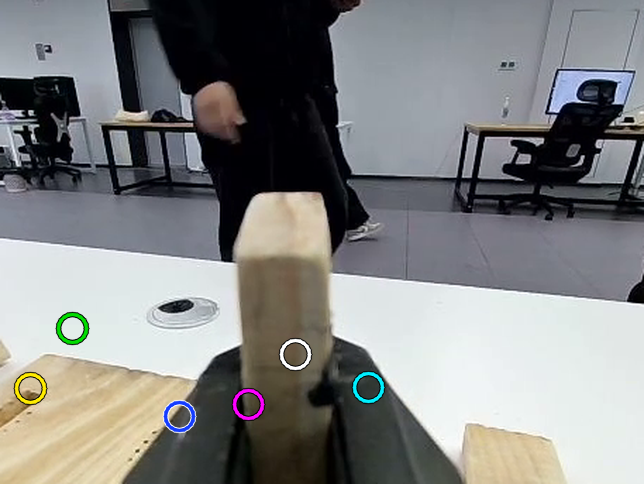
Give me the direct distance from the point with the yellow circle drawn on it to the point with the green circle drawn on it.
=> Approx. 0.120 m
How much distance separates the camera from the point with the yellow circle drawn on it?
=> Approx. 0.180 m
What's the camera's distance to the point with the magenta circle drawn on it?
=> Approx. 0.061 m
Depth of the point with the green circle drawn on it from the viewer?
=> Approx. 0.292 m
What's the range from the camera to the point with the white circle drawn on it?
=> Approx. 0.061 m
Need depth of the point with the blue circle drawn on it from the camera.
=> Approx. 0.064 m
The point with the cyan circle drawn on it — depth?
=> Approx. 0.066 m
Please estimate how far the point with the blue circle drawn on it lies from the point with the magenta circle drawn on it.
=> Approx. 0.012 m
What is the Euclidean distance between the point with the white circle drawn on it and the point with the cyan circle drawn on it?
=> Approx. 0.015 m
